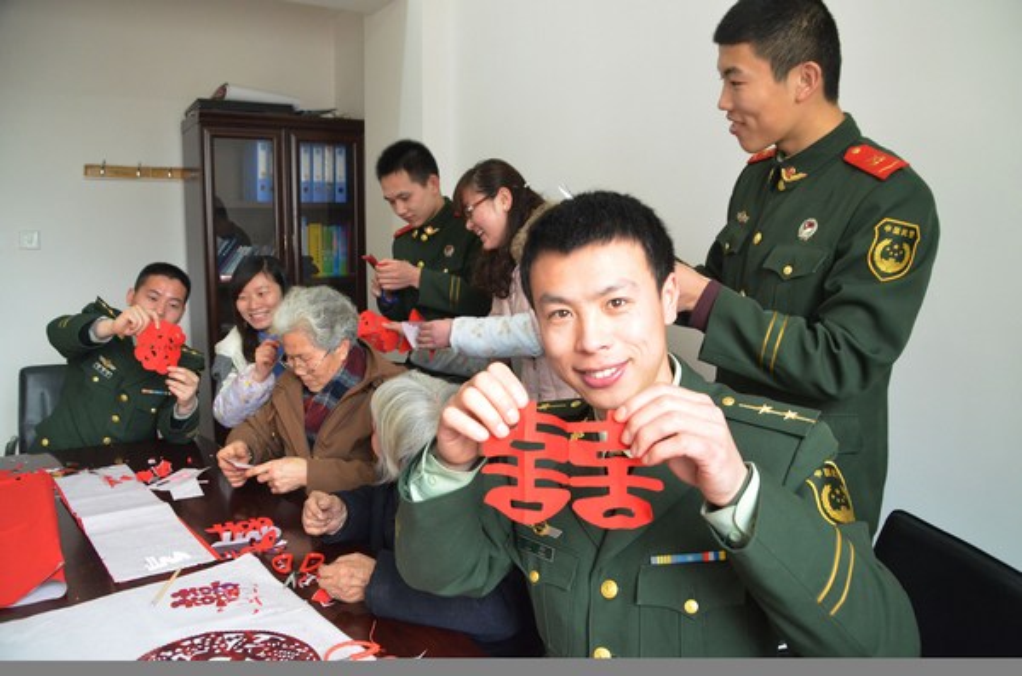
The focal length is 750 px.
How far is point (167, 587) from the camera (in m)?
1.505
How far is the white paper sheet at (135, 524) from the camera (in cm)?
183.7
